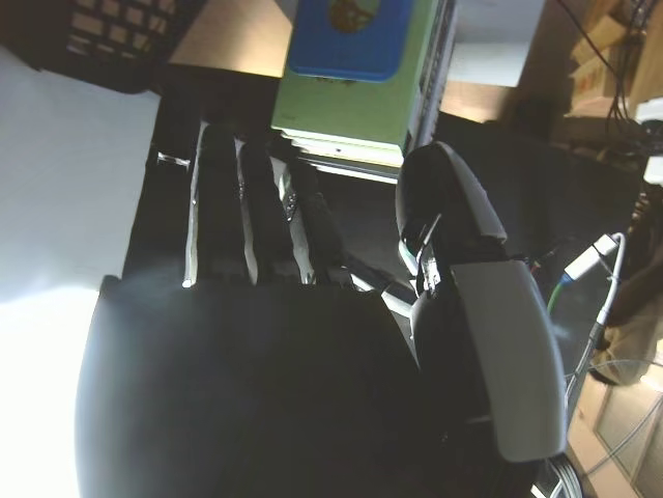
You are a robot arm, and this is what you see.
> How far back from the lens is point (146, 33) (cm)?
From where the picture was taken, point (146, 33) is about 31.9 cm away.
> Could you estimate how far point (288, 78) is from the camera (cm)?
The estimated depth of point (288, 78) from the camera is 45.1 cm.
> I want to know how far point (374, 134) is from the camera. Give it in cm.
Point (374, 134) sits 41.7 cm from the camera.
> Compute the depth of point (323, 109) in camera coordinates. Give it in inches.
Looking through the camera, point (323, 109) is about 17.1 in away.
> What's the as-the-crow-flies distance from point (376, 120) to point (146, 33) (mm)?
The 3D distance between point (376, 120) and point (146, 33) comes to 251 mm.
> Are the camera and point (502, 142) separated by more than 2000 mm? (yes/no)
no
